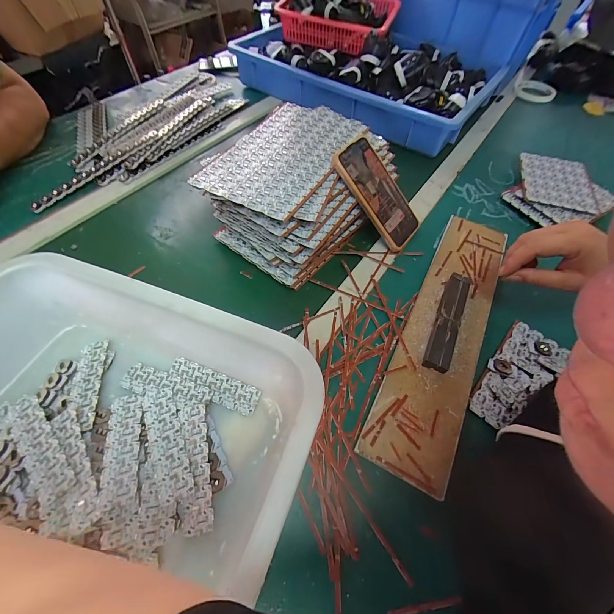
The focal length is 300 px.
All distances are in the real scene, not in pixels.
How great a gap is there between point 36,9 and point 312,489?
1891 millimetres

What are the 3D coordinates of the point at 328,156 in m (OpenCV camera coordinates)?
(0.032, -0.218, 0.436)

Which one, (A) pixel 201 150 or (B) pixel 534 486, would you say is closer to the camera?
(B) pixel 534 486

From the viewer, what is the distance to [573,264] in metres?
0.320

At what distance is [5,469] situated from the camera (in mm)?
272

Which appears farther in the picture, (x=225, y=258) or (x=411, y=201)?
(x=411, y=201)

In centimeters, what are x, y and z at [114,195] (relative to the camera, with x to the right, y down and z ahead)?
(-33.3, -19.3, 52.0)

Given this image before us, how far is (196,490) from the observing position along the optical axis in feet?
0.885

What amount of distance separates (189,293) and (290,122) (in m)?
0.315

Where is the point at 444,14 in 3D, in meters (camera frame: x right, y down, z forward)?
(0.326, -0.695, 0.714)

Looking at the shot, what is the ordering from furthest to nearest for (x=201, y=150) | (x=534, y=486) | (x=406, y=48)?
(x=406, y=48)
(x=201, y=150)
(x=534, y=486)

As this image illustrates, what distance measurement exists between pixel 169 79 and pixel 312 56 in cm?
39.4

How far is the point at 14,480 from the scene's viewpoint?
272 millimetres

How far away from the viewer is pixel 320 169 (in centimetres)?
41.6

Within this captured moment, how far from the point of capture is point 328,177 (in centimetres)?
41.4

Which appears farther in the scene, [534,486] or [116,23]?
[116,23]

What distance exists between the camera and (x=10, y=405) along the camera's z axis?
321 millimetres

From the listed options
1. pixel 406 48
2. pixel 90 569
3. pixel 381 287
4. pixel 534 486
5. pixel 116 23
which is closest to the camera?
pixel 90 569

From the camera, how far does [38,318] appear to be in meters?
0.352

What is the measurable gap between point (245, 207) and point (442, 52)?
2.465 ft

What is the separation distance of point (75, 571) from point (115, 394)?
0.729ft

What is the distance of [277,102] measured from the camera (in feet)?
2.333

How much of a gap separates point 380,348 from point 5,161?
71.6cm
